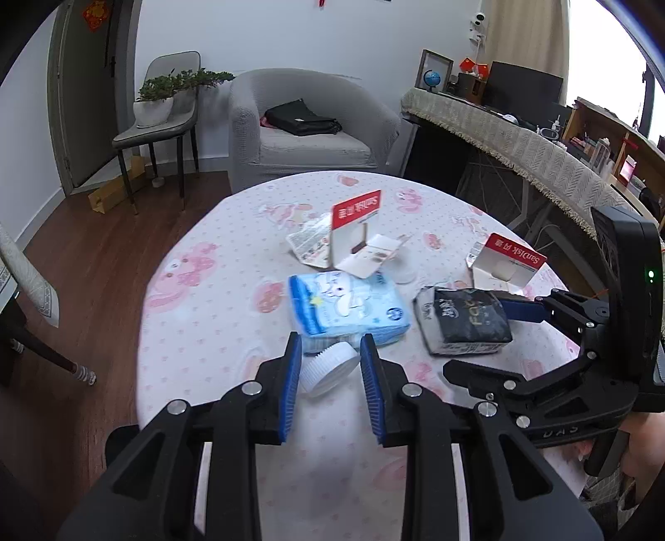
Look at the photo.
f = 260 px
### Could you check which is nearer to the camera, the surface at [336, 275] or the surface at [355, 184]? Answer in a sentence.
Of the surface at [336, 275] and the surface at [355, 184], the lower depth value goes to the surface at [336, 275].

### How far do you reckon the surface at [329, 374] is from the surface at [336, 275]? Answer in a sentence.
The estimated distance from the surface at [336, 275] to the surface at [329, 374] is 82 mm.

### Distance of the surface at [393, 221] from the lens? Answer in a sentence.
Relative to the camera, the surface at [393, 221] sits at a depth of 280 mm.

